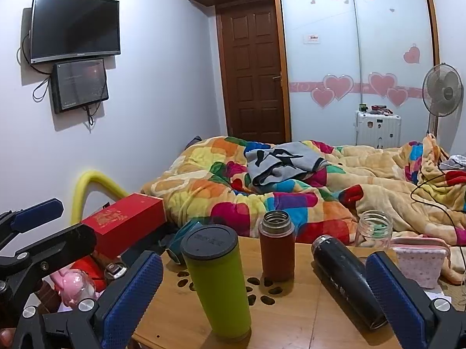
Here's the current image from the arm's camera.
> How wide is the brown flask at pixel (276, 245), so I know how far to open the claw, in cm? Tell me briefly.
The estimated width of the brown flask at pixel (276, 245) is 5.8 cm.
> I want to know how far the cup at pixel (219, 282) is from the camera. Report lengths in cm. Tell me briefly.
Seen from the camera, the cup at pixel (219, 282) lies at a depth of 24.6 cm.
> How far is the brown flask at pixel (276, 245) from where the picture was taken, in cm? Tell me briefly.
The range from the camera to the brown flask at pixel (276, 245) is 38.9 cm.
